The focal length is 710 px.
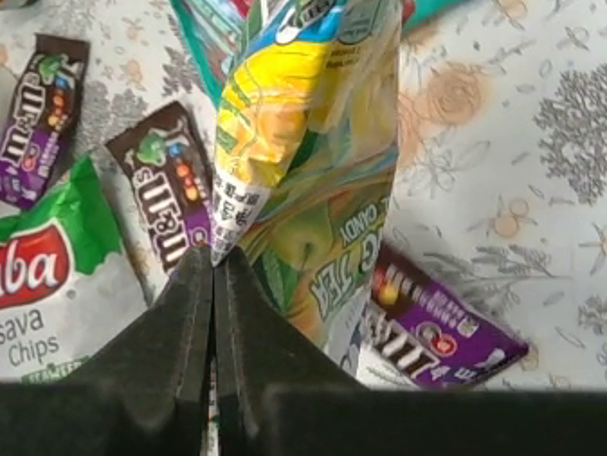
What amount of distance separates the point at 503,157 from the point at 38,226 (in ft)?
0.98

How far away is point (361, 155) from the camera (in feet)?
0.54

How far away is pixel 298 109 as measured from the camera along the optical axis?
12.4 centimetres

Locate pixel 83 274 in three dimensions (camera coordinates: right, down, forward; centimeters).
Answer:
(-14.6, 3.1, 46.0)

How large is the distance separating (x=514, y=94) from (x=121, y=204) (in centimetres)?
28.7

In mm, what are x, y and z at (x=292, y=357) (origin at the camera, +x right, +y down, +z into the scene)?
(-2, 16, 89)

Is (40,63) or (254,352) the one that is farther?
(40,63)

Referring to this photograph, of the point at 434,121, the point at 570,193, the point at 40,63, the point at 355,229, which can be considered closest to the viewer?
the point at 355,229

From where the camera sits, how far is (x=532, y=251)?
345 millimetres

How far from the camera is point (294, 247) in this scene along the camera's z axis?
0.16 metres

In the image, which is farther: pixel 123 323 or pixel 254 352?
pixel 123 323

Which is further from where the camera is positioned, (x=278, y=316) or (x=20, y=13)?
(x=20, y=13)

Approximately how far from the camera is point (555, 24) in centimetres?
32.0

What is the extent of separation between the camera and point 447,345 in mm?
355

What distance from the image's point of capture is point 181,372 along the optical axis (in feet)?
0.27

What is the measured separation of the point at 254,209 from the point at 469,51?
0.24 metres

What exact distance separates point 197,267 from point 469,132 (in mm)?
252

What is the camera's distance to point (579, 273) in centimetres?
33.5

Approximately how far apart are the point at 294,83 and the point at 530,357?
0.27 meters

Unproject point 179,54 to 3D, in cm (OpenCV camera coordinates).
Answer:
(-8.1, -11.2, 44.7)

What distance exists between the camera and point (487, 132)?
0.35m

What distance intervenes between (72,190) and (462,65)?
0.27 metres

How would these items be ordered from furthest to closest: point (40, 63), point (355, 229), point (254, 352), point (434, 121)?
point (40, 63) > point (434, 121) > point (355, 229) > point (254, 352)
